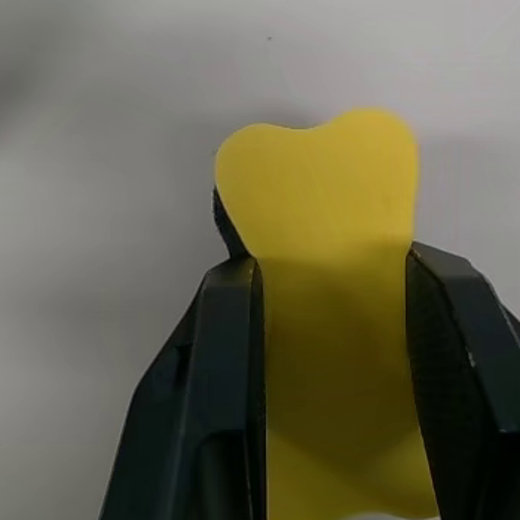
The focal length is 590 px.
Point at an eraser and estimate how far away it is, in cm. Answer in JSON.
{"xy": [323, 216], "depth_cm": 9.3}
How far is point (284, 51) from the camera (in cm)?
11.9
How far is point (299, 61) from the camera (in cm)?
11.9
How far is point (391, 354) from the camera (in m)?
0.09
